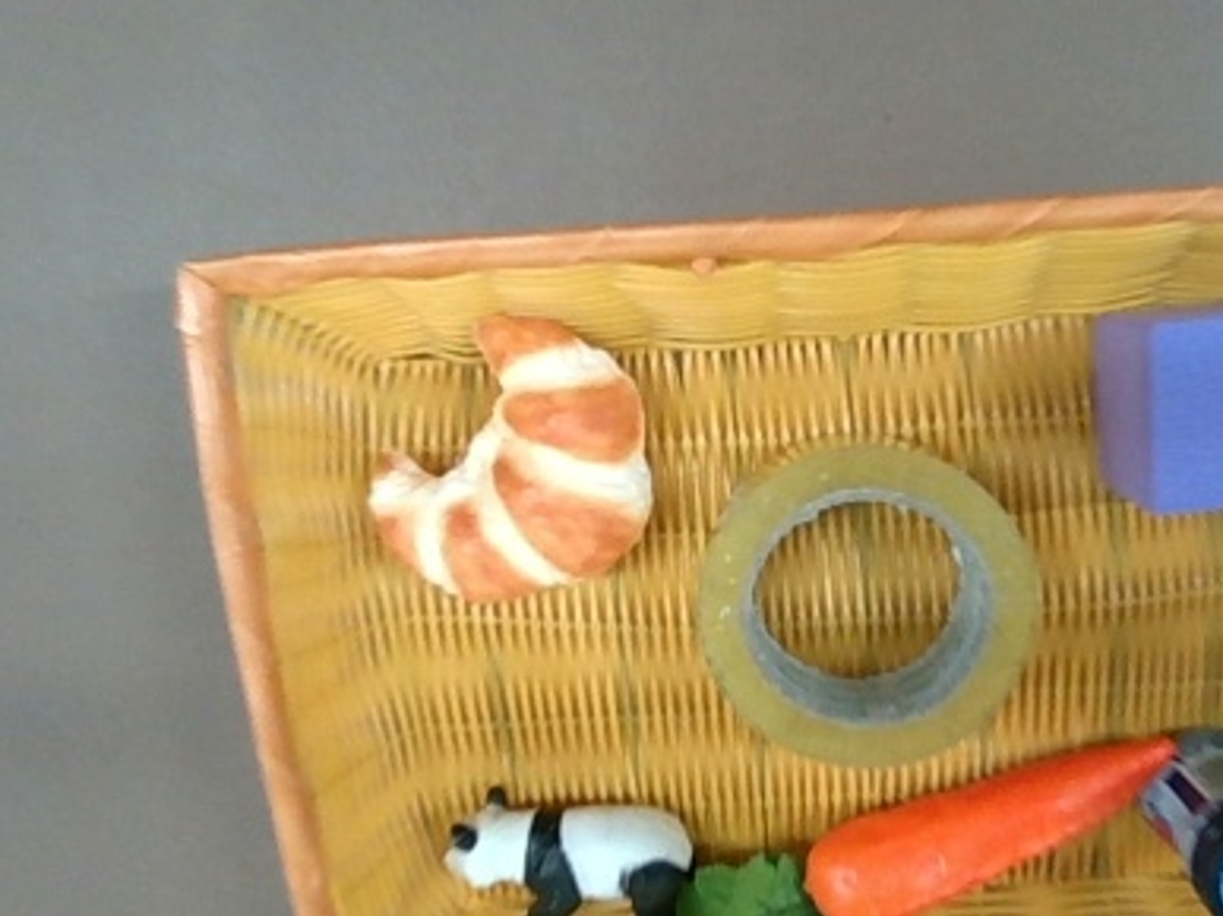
Suppose the right side of the image were blacked out. Would the tape be hidden?

yes

Would moving the croissant a bit to the left, as the camera sees it, bring it sideways closer to the tape?

no

